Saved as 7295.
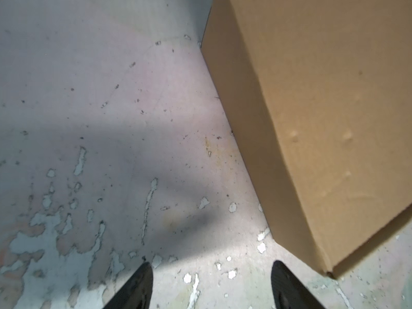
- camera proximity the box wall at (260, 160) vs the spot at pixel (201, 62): the box wall at (260, 160)
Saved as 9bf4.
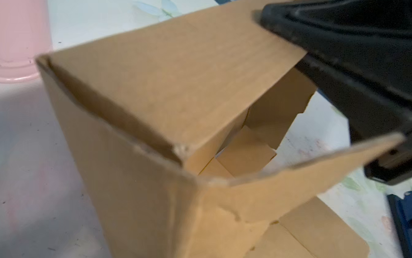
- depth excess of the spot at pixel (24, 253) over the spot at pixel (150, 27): 0.043 m
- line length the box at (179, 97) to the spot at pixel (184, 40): 0.032 m
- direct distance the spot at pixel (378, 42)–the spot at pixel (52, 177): 0.221 m
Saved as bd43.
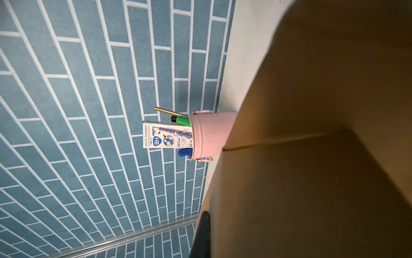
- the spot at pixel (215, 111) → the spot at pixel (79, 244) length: 0.824 m
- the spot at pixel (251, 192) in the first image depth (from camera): 0.135 m
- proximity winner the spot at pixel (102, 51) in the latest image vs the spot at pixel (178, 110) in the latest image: the spot at pixel (102, 51) in the latest image
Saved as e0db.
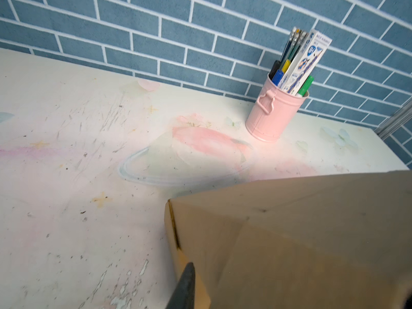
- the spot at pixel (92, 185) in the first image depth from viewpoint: 0.110 m
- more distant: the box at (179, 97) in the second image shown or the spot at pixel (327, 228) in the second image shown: the spot at pixel (327, 228) in the second image shown
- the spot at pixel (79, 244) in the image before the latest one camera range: 0.651 m
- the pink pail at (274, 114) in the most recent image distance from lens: 0.383 m
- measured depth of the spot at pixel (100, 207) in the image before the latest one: 0.559 m
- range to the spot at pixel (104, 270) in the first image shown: 0.108 m
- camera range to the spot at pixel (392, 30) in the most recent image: 0.446 m
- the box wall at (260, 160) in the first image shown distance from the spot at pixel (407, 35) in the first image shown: 0.112 m
